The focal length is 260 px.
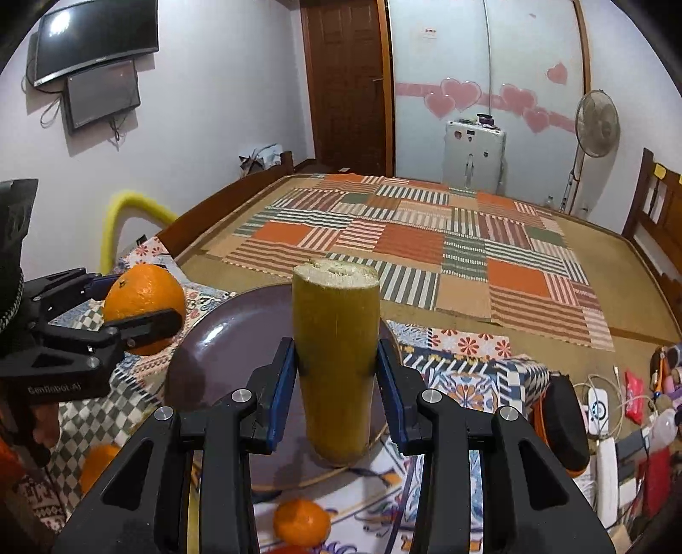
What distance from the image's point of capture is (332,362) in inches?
3.89

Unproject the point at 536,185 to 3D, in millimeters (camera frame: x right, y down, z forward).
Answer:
(1493, -718, 1415)

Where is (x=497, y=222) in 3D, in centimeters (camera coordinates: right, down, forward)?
(57.6, -21.3, 77.7)

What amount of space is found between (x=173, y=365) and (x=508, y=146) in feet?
6.83

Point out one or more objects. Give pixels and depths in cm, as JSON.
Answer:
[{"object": "plate", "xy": [213, 345], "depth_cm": 22.7}]

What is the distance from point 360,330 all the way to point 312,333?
0.02 metres

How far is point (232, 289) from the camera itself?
0.61 metres

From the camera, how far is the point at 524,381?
0.575 feet

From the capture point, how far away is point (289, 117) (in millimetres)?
2181

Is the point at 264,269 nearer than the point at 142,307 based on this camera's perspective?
No

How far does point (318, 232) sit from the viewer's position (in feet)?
2.56

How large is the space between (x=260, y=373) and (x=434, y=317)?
0.46 meters

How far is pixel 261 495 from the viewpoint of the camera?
13.1 centimetres

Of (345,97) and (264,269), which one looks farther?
(345,97)

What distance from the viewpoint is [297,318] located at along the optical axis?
0.340ft

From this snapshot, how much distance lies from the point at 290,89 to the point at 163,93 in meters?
1.48

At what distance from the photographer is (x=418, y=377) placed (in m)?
0.09

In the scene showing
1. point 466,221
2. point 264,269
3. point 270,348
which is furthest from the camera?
point 466,221
